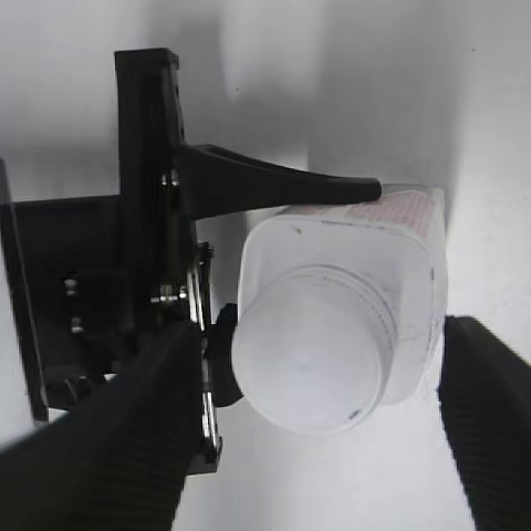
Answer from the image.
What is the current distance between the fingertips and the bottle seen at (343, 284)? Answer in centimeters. Around 2.4 centimeters to the bottle seen at (343, 284).
